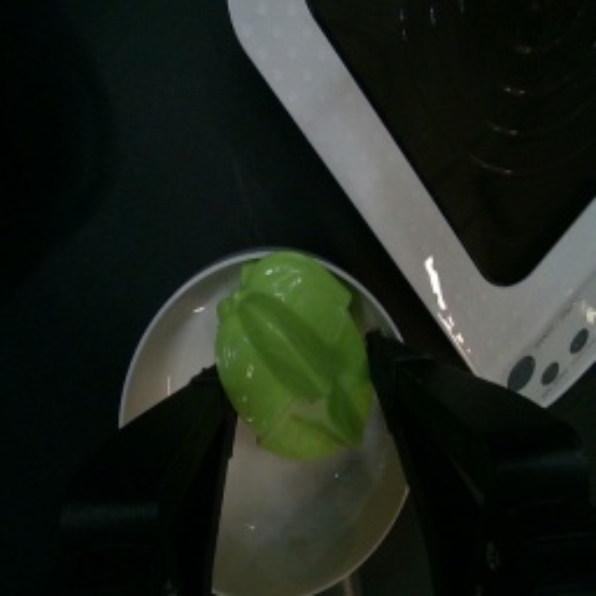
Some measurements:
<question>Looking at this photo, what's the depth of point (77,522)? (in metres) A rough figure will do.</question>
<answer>around 0.07 metres</answer>
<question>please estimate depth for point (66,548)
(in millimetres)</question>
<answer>around 69 millimetres</answer>
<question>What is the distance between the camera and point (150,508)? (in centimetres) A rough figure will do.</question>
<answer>around 7 centimetres</answer>
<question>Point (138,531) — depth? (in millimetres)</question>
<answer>around 69 millimetres</answer>
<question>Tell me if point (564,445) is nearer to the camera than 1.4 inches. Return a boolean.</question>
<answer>false</answer>
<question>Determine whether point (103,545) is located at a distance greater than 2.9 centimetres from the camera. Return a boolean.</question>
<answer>true</answer>
